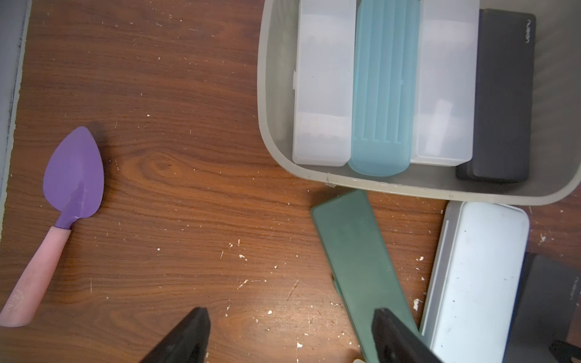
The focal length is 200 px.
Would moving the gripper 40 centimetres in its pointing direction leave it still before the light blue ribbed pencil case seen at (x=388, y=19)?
No.
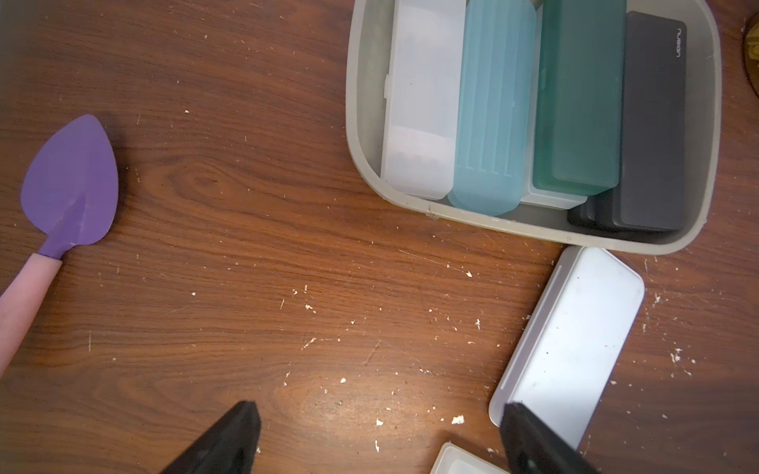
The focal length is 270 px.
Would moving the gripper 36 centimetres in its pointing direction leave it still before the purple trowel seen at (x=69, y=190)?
No.
